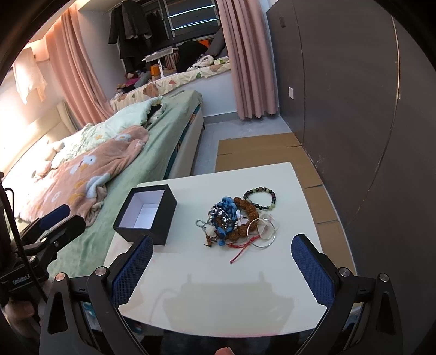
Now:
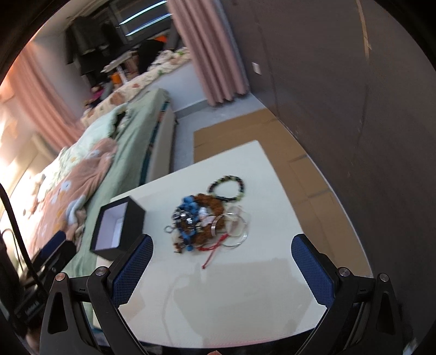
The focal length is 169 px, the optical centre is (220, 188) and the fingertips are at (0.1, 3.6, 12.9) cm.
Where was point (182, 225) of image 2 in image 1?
[217, 222]
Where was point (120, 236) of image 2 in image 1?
[153, 220]
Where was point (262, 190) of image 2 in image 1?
[291, 205]
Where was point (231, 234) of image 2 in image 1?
[262, 237]
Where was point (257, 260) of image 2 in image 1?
[281, 262]
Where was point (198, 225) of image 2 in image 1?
[235, 224]
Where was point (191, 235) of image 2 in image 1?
[228, 231]
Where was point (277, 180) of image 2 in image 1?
[305, 200]
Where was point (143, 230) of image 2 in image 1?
[172, 220]
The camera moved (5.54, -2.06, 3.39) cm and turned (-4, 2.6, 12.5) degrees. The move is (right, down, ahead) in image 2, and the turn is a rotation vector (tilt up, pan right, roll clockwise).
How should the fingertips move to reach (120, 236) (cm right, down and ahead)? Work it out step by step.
Same point in image 1: (153, 220)
Lens distortion: too large to triangulate
Estimated depth ≈ 24.6 cm
Right of the camera ≈ -17.3 cm
Down from the camera ≈ 8.4 cm
From the fingertips = (right, down, depth) − fingertips = (-17.3, 8.4, 24.6) − (0.1, 3.6, 12.9) = (-17.4, 4.8, 11.7) cm
Is that point where the fingertips would close? no
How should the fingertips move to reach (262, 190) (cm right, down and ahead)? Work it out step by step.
Same point in image 1: (291, 205)
Lens distortion: too large to triangulate
Estimated depth ≈ 27.8 cm
Right of the camera ≈ 7.1 cm
Down from the camera ≈ 0.4 cm
From the fingertips = (right, down, depth) − fingertips = (7.1, 0.4, 27.8) − (0.1, 3.6, 12.9) = (7.0, -3.2, 14.9) cm
Is that point where the fingertips would close? no
